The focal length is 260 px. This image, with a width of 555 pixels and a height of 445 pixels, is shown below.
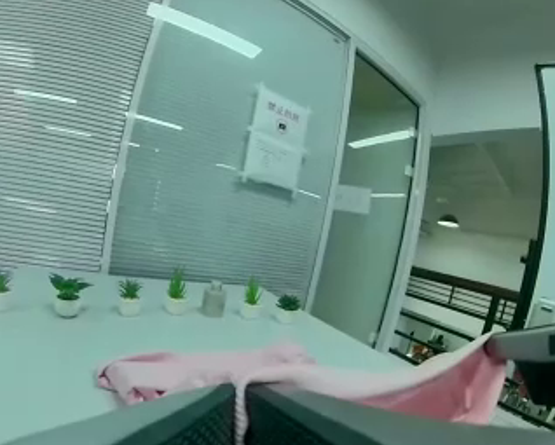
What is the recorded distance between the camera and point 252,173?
4.072ft

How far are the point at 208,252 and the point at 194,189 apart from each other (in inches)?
11.39

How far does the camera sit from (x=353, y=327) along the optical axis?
1.95 meters

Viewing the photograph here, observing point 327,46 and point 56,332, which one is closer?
point 56,332

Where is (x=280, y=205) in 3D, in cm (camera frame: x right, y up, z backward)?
(1.5, 9.0, -136.0)

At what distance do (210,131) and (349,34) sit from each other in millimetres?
1241

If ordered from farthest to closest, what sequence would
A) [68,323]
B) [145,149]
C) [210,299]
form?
[145,149] > [210,299] > [68,323]

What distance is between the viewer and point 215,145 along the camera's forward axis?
1143 millimetres

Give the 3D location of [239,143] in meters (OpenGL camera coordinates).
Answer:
(-0.168, 0.370, -1.211)

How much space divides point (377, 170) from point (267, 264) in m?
1.19

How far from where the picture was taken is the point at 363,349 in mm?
671

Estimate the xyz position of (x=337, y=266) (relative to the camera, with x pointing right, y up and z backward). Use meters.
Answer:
(0.422, -0.297, -1.816)

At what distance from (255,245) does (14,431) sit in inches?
46.08

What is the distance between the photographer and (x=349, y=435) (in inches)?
2.37

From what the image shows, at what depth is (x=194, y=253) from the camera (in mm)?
1116

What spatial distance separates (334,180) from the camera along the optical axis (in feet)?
5.09

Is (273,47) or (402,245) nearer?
(273,47)

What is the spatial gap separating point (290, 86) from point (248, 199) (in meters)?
0.66

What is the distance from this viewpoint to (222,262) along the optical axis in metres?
1.20

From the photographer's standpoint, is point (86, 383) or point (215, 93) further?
point (215, 93)

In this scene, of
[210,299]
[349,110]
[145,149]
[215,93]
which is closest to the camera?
[210,299]

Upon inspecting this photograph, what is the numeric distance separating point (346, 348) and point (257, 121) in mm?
1041

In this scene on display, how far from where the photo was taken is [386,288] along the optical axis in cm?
209.6
